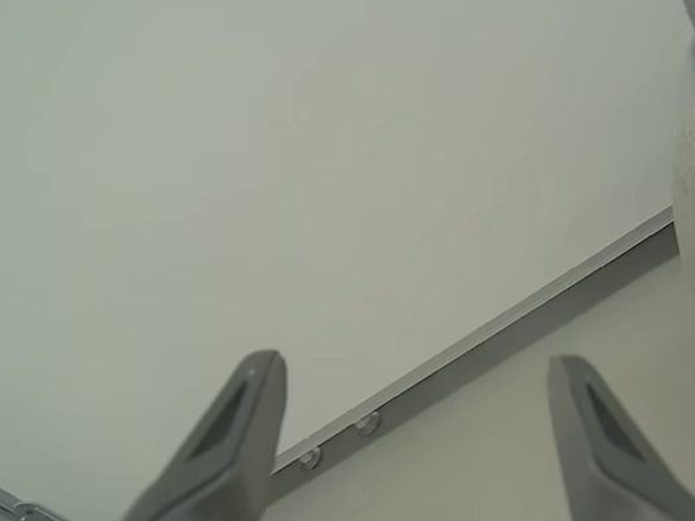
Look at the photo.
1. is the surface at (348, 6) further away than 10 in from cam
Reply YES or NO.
YES.
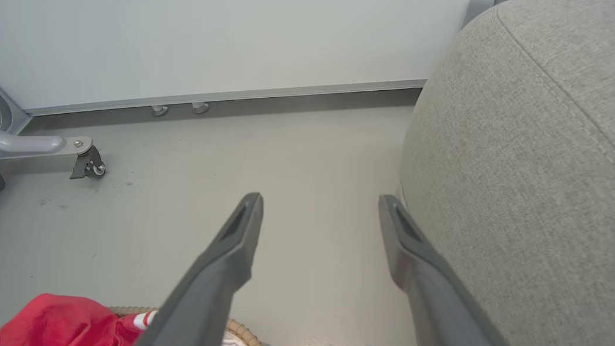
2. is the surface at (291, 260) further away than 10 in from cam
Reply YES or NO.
YES.
